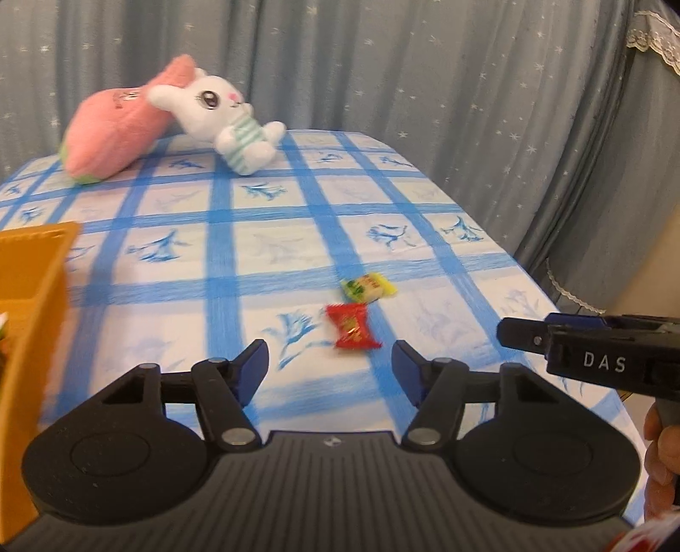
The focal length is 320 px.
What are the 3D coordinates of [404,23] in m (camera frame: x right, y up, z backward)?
(0.167, 0.559, -0.552)

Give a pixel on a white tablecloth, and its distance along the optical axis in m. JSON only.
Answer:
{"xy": [272, 255], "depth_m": 0.298}

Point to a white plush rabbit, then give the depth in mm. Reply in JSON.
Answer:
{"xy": [221, 119], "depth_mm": 351}

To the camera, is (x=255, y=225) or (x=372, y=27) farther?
(x=372, y=27)

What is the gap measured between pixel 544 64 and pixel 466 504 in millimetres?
1108

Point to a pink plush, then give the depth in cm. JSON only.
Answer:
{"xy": [111, 136], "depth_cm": 31.3}

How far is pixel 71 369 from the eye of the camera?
169 millimetres

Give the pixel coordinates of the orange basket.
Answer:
(30, 306)

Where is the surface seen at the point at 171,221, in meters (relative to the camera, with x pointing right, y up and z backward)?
(-0.176, 0.052, -0.317)

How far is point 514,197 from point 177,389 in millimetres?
1131

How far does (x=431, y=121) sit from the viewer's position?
2.354ft

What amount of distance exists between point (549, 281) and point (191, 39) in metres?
1.388

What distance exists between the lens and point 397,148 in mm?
769

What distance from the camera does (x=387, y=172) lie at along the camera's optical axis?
498 mm

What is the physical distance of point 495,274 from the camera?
0.330 meters

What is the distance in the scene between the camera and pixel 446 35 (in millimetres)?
561

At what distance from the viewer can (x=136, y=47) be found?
456mm

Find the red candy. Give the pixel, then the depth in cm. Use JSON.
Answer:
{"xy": [352, 327], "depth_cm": 22.9}

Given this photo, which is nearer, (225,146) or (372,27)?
(225,146)

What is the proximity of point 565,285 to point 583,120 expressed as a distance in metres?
0.644

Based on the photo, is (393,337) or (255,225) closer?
(393,337)

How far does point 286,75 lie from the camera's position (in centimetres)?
55.7
